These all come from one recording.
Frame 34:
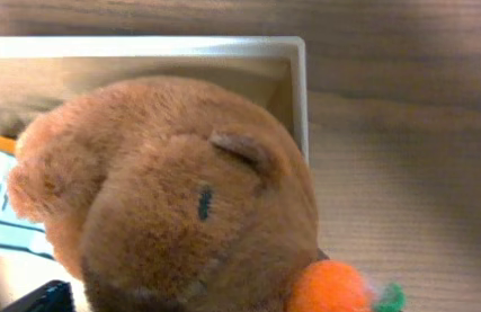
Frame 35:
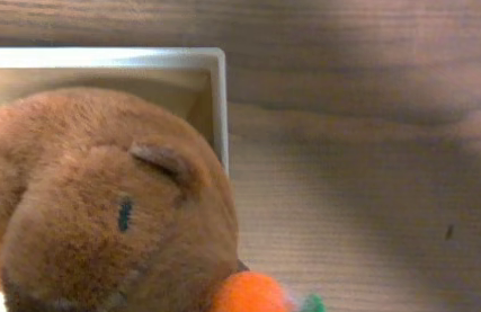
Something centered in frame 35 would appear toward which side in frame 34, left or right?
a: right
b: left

a

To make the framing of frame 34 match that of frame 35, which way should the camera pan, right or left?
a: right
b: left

a

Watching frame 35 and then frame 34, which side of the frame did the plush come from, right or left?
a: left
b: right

a

